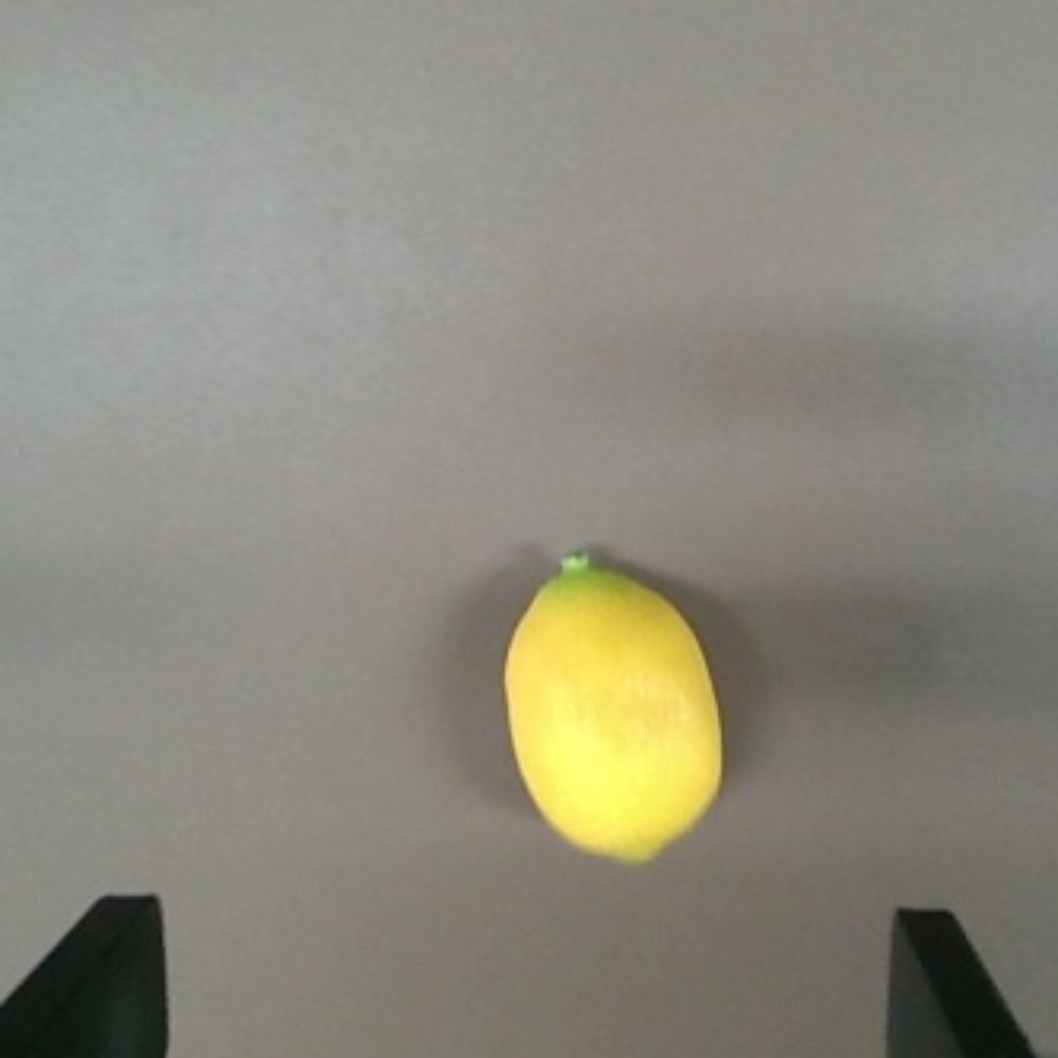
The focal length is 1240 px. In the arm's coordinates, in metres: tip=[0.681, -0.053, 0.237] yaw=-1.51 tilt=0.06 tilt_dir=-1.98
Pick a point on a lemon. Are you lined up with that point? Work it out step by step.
Lemon: pixel (608, 678)
Spot straight below the gripper: (535, 636)
Gap right in the picture ≈ 0.021 m
Gap up in the picture ≈ -0.010 m
Picture right, in the arm's axes = (cos(yaw), sin(yaw)) = (cos(-1.51), sin(-1.51)) = (0.061, -0.998)
Picture up, in the arm's axes = (-sin(yaw), cos(yaw)) = (0.998, 0.061)
Move = gap right · picture right + gap up · picture up = 0.021 · (0.061, -0.998) + (-0.010) · (0.998, 0.061) = (-0.009, -0.022) m
Goal = tip + move = (0.681, -0.053) + (-0.009, -0.022) = (0.672, -0.075) m
Length of the move = √((-0.009)² + (-0.022)²) = 0.024 m
Lined up (within 0.02 m)? 0.024 ≥ 0.02, so no
